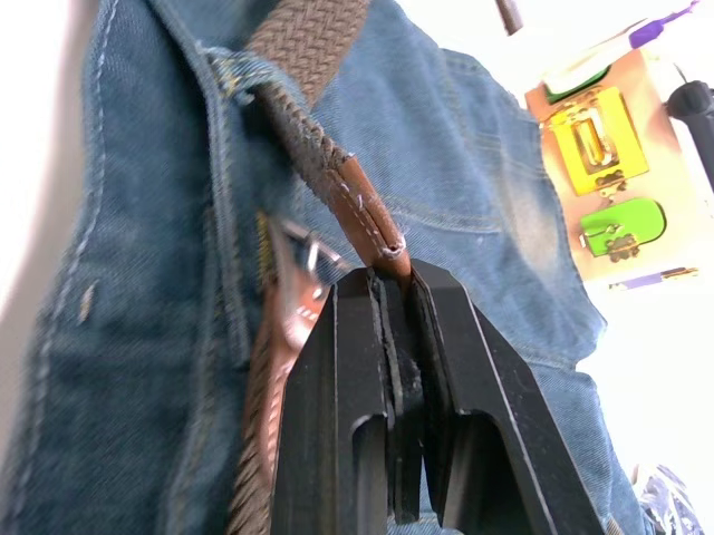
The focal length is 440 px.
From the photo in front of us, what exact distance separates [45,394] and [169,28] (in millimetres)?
106

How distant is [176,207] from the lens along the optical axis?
0.380ft

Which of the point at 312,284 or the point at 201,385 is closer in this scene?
the point at 201,385

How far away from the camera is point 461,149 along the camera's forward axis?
0.292m

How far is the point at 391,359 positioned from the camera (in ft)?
0.217

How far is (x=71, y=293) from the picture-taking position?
0.311 feet

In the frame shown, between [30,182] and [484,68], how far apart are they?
1.212 ft

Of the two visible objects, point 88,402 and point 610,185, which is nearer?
point 88,402

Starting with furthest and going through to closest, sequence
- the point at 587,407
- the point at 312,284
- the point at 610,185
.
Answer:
the point at 610,185 > the point at 587,407 > the point at 312,284

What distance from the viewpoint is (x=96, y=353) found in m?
0.092

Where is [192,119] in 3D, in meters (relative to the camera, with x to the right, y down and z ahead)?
(-0.049, -0.043, 0.130)

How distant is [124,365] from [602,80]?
57.0cm

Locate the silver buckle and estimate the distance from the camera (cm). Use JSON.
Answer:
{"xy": [314, 253], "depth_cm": 14.1}

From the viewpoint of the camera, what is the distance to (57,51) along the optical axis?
0.115 m

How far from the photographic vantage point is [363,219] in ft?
0.285

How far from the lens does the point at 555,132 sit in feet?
1.665

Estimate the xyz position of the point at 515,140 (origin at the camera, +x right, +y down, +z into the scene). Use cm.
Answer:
(15.7, -12.3, 43.3)
